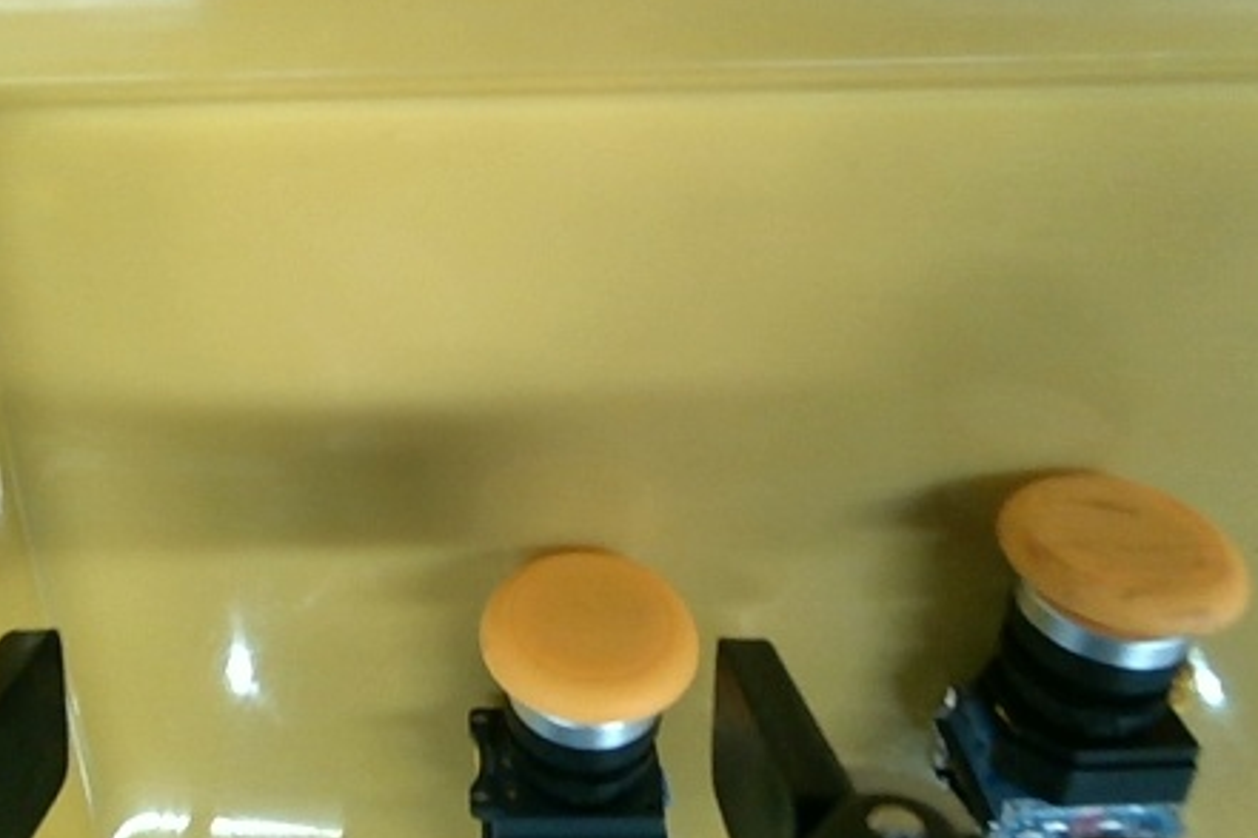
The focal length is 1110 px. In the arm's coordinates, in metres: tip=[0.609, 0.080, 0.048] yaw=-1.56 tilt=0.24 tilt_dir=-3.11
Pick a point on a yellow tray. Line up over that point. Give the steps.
Yellow tray: at (192, 323)
Where the gripper would land: (413, 491)
Error right in the image: about -0.039 m
Error up in the image: about 0.036 m
Image right, in the arm's axes = (cos(yaw), sin(yaw)) = (cos(-1.56), sin(-1.56)) = (0.011, -1.000)
Image up, in the arm's axes = (-sin(yaw), cos(yaw)) = (1.000, 0.011)
Move = error right * image right + error up * image up = -0.039 * (0.011, -1.000) + 0.036 * (1.000, 0.011) = (0.036, 0.039) m
Goal = tip + move = (0.609, 0.080) + (0.036, 0.039) = (0.645, 0.119) m
Distance to move = sqrt(0.036^2 + 0.039^2) = 0.053 m
Lined up before moving (within 0.02 m)? 0.053 >= 0.02, so no
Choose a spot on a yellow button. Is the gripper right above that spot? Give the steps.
Yellow button: at (591, 642)
Where the gripper would land: (413, 491)
Error right in the image: about 0.032 m
Error up in the image: about -0.017 m
Image right, in the arm's axes = (cos(yaw), sin(yaw)) = (cos(-1.56), sin(-1.56)) = (0.011, -1.000)
Image up, in the arm's axes = (-sin(yaw), cos(yaw)) = (1.000, 0.011)
Move = error right * image right + error up * image up = 0.032 * (0.011, -1.000) + (-0.017) * (1.000, 0.011) = (-0.017, -0.032) m
Goal = tip + move = (0.609, 0.080) + (-0.017, -0.032) = (0.592, 0.048) m
Distance to move = sqrt((-0.017)^2 + (-0.032)^2) = 0.036 m
Lined up (within 0.02 m)? 0.036 >= 0.02, so no
